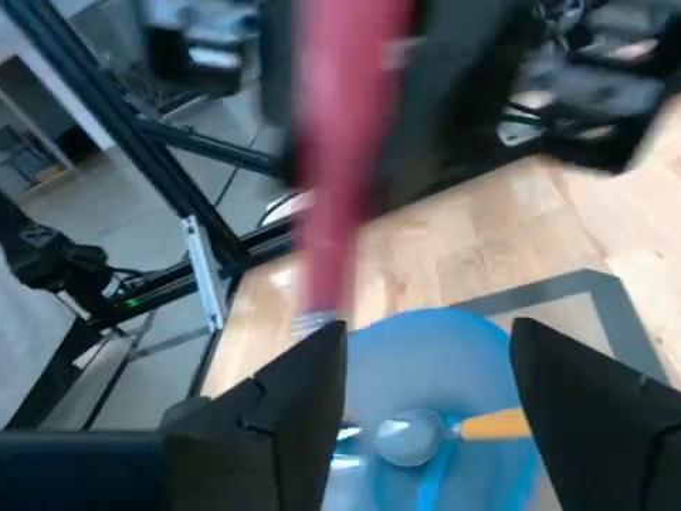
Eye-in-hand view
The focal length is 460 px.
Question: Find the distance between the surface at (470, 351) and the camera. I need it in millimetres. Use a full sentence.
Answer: The z-distance from the camera to the surface at (470, 351) is 301mm.

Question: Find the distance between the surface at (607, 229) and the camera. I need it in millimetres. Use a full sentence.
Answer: The depth of the surface at (607, 229) is 383mm.

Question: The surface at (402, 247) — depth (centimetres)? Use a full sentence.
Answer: The depth of the surface at (402, 247) is 52.1cm.

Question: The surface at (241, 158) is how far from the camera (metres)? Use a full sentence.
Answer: The z-distance from the camera to the surface at (241, 158) is 0.570m.

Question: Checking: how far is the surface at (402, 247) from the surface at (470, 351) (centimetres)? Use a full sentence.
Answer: distance from the surface at (402, 247) to the surface at (470, 351) is roughly 23.2cm

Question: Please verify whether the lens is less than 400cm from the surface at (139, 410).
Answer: yes

